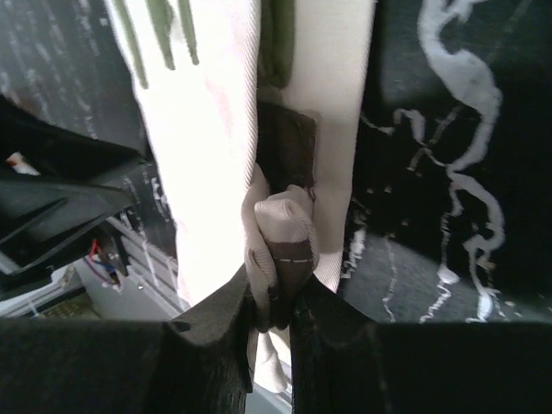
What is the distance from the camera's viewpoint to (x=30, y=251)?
9.19 inches

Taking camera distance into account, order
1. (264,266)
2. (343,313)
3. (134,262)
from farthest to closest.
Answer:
(134,262), (264,266), (343,313)

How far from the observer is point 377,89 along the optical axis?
124mm

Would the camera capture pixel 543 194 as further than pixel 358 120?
No

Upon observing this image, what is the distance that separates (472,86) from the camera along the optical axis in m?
0.102

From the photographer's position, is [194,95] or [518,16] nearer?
[518,16]

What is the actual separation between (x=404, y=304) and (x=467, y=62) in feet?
0.326

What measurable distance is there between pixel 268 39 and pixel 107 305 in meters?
0.668

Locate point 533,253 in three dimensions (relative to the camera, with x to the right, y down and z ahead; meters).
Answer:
(0.080, 0.015, 0.109)

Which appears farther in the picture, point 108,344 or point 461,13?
point 461,13

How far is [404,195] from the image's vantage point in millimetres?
133

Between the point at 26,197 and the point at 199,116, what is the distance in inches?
4.88

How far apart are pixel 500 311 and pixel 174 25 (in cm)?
17.8

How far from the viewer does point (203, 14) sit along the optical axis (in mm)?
138

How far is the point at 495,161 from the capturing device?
106 mm

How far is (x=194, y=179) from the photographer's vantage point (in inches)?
8.39

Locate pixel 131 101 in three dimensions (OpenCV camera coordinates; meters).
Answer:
(-0.103, -0.075, 0.259)

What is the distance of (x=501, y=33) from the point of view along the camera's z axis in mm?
93

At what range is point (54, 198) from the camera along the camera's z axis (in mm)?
223

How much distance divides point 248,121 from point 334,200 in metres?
0.047

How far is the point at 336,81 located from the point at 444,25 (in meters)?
0.037

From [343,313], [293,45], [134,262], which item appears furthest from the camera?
[134,262]

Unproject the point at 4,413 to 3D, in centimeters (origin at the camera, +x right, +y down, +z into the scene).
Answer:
(-2.2, 1.7, 2.9)
